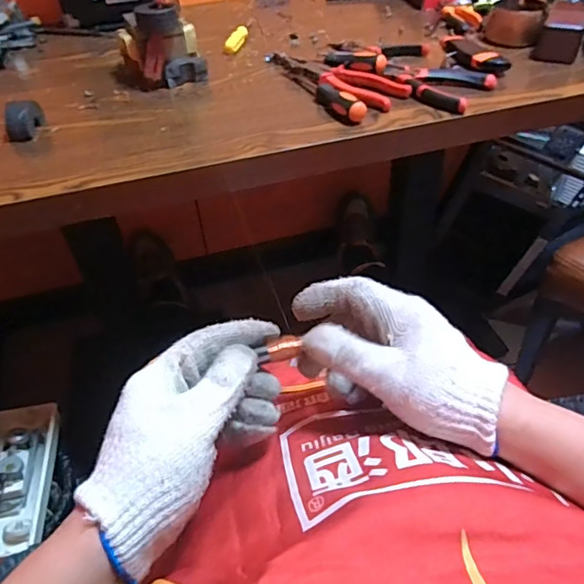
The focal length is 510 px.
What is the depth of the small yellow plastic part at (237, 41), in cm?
83.1
